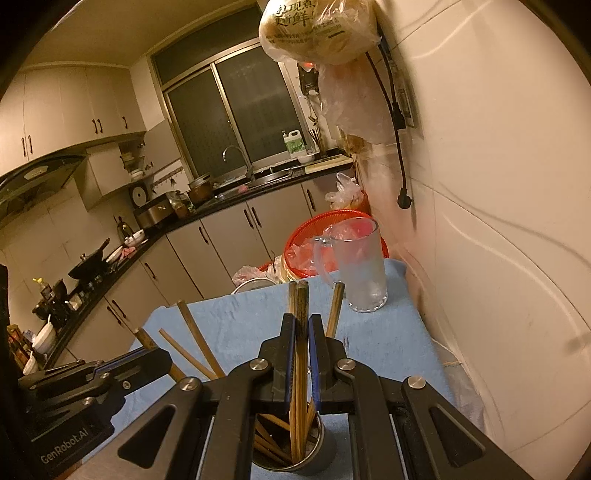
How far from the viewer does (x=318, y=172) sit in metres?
1.26

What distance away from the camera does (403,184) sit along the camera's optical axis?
486 mm

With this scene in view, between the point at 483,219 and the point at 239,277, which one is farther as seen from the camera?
the point at 239,277

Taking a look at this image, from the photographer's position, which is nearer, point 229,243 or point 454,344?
point 454,344

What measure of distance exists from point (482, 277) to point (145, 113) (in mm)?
2559

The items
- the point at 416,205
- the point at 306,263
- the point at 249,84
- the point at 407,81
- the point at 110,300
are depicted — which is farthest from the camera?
the point at 249,84

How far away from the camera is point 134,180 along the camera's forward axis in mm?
1538

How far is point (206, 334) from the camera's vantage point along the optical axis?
458mm

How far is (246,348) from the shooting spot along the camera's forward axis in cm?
39.6

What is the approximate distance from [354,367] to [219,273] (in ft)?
5.73

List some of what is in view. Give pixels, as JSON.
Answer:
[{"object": "metal cup", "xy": [324, 454]}]

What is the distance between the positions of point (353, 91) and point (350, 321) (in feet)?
1.66

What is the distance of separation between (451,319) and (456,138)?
37.1 cm

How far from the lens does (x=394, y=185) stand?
630 millimetres

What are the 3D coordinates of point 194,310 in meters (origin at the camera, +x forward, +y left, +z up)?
(0.552, 0.281, -0.133)

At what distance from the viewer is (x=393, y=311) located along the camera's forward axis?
365 mm

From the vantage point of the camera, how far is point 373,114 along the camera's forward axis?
0.42 metres

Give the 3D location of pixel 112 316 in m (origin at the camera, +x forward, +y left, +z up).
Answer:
(0.903, 1.025, -0.305)
